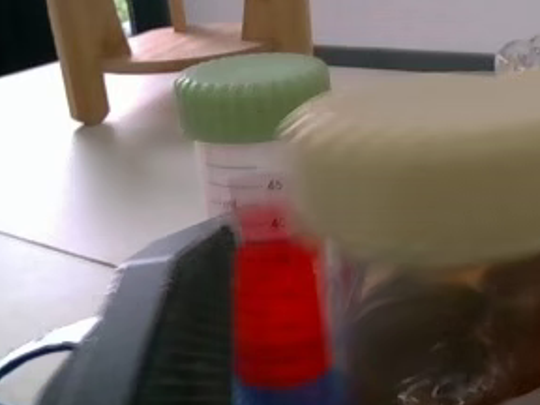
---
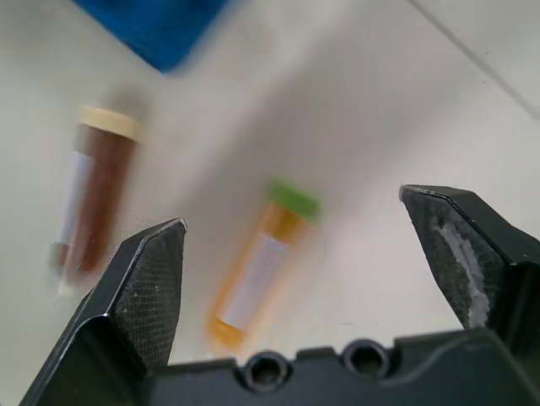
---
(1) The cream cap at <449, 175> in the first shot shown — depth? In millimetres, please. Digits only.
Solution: 81
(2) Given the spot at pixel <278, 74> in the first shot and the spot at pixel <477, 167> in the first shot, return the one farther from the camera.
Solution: spot at pixel <278, 74> in the first shot
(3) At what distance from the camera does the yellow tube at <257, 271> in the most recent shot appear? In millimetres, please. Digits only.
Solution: 198
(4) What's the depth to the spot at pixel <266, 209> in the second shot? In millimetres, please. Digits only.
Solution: 197
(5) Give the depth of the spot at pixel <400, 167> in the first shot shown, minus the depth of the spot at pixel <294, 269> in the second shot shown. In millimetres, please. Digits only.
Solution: -115
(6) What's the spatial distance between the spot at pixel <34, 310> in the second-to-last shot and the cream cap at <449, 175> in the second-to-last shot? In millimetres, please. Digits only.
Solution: 275
